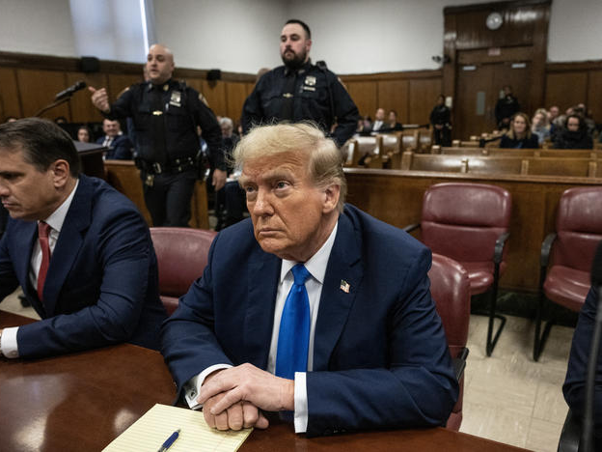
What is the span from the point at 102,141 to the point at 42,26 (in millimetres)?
3049

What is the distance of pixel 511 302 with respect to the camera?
11.2 feet

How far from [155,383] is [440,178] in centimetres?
273

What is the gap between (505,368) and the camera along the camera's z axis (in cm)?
266

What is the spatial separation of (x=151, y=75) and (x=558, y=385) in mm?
3213

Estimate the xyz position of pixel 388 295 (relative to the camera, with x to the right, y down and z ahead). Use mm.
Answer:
(200, 159, 1107)

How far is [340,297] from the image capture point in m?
1.13

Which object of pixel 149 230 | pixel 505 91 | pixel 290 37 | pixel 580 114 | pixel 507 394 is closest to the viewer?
pixel 149 230

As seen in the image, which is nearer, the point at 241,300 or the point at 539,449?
the point at 241,300

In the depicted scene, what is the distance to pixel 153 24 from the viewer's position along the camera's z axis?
10154 millimetres

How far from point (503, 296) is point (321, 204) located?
274 centimetres

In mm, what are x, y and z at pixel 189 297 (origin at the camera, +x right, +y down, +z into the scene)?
(-314, 202, 1346)

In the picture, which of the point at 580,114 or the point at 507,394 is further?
the point at 580,114

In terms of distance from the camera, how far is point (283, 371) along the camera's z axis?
117cm

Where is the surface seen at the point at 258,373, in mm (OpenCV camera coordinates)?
(-90, 307, 1001)

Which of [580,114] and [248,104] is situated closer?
[248,104]

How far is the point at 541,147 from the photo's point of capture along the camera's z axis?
7247mm

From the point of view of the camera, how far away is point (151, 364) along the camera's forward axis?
3.92 feet

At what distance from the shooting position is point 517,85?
39.0 feet

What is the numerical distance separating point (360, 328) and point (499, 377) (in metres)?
1.81

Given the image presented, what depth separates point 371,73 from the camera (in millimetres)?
13339

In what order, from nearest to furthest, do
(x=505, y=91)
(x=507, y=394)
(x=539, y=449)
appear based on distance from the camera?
(x=539, y=449) < (x=507, y=394) < (x=505, y=91)

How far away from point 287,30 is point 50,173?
2165 mm
